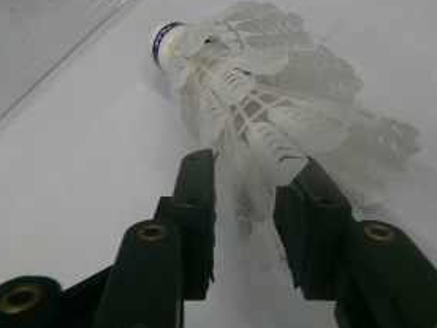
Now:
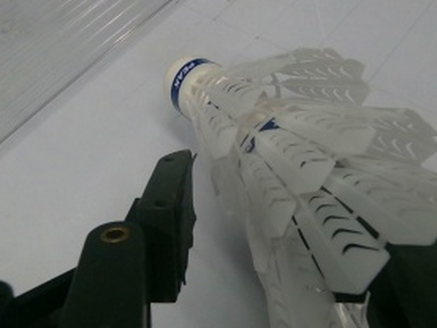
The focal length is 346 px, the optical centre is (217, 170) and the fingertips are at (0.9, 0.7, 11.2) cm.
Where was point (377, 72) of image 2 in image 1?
[336, 28]
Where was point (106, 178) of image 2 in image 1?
[103, 131]
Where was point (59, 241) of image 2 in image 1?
[65, 181]
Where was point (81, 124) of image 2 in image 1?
[82, 87]
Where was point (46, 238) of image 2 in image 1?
[56, 180]
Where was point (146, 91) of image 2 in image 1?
[136, 55]
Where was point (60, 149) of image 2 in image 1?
[65, 109]
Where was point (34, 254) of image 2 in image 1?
[46, 193]
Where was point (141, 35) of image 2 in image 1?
[133, 6]
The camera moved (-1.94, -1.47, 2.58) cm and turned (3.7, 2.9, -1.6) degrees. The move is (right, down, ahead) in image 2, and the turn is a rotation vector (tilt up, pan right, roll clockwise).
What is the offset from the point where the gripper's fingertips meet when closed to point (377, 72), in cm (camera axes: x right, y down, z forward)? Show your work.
Same point in image 1: (336, 28)
Lens distortion: small
With the camera's turn undone = (336, 28) rotated by (-3.7, -2.9, 1.6) degrees = (318, 58)
Disparity in x = 318 - 377 = -59 px
Pixels from centre = 318 - 217 = 101 px
Depth = (focal length * move right - pixels from centre * move ahead) / disparity = (346 * (-1.94) - 101 * 2.58) / (-59) = (-671.24 - 260.58) / (-59) = -931.82 / (-59) = 15.8 cm
Right of the camera: about 7.4 cm
Down from the camera: about -4.6 cm
Offset = (right, down, depth) - fingertips = (7.4, -4.6, 15.8) - (0.9, 0.7, 11.2) = (6.5, -5.3, 4.6) cm
Would closing now pinch that exact spot? no
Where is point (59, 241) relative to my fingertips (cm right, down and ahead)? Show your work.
Same point in image 1: (65, 181)
Lens distortion: small
With the camera's turn undone = (65, 181) rotated by (-3.7, -2.9, 1.6) degrees = (42, 199)
Disparity in y = 199 - 241 = -42 px
Pixels from centre = 199 - 170 = 29 px
Depth = (focal length * move down - pixels from centre * move ahead) / disparity = (346 * (-1.47) - 29 * 2.58) / (-42) = (-508.62 - 74.82) / (-42) = -583.44 / (-42) = 13.9 cm
Right of the camera = (x - centre x) * depth / focal length = (59 - 217) * 13.9 / 346 = -6.3 cm
Down from the camera = (y - centre y) * depth / focal length = (241 - 170) * 13.9 / 346 = 2.9 cm
Offset = (right, down, depth) - fingertips = (-6.3, 2.9, 13.9) - (0.9, 0.7, 11.2) = (-7.2, 2.2, 2.7) cm
Would closing now pinch that exact spot? no
